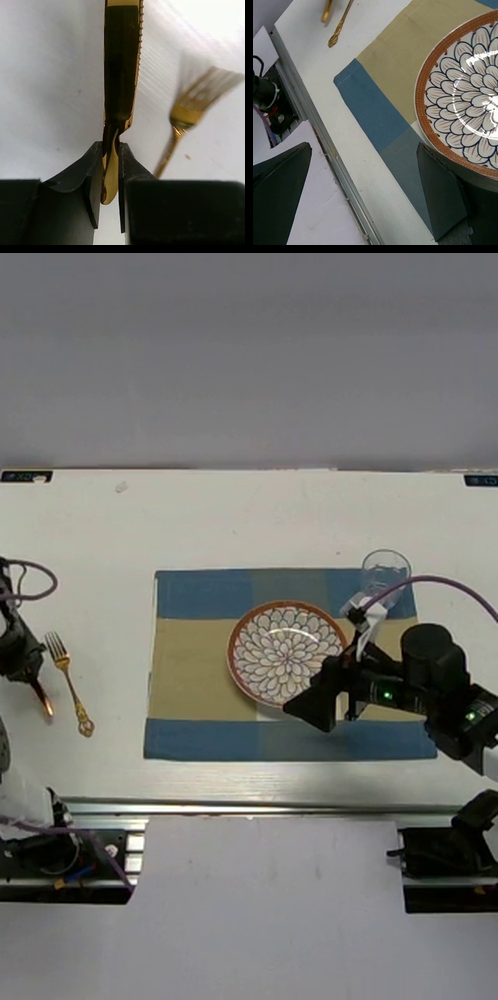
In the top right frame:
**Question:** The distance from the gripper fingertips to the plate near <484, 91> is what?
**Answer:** 7.5in

